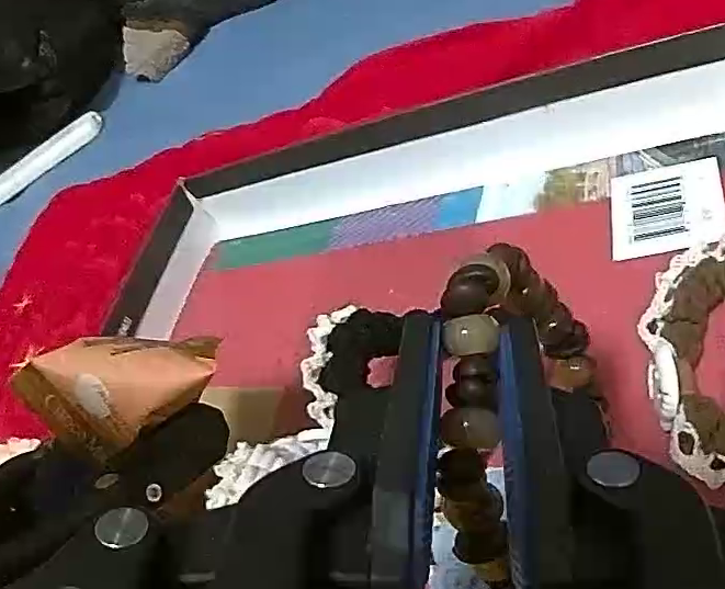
Camera distance of the spot at (117, 376) (cm)? Round it.
18 centimeters

Estimate the distance from the camera to the spot at (401, 430). (Unit: cm) Round it.
9 centimeters

What depth does the camera see the spot at (129, 245) at (cm)? Round it.
39 centimeters

Which has the larger depth value, the spot at (669, 485) or the spot at (541, 155)?
The spot at (541, 155)

How far back from the lens is the spot at (389, 137) (cm)? Round it.
29 centimeters

distance from camera to the spot at (262, 344) (cm)? Round it.
28 centimeters

